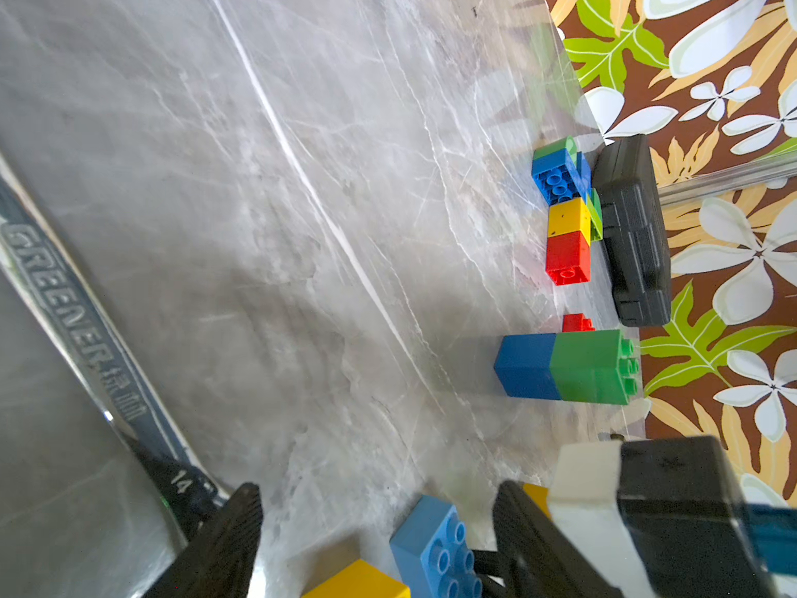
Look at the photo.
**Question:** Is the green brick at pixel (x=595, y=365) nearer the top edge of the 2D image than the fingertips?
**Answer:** Yes.

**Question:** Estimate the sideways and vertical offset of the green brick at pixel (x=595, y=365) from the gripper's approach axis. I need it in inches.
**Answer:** 5.2 inches right, 1.5 inches down.

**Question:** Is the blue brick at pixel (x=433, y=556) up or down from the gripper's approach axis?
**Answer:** Down.

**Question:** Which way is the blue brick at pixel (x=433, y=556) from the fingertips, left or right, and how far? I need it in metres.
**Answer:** 0.025 metres right.

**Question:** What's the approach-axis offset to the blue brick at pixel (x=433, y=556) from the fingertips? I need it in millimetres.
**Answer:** About 29 millimetres.

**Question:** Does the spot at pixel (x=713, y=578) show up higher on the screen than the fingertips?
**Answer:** No.

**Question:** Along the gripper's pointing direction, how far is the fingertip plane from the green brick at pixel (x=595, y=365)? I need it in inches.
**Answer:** About 4.4 inches.

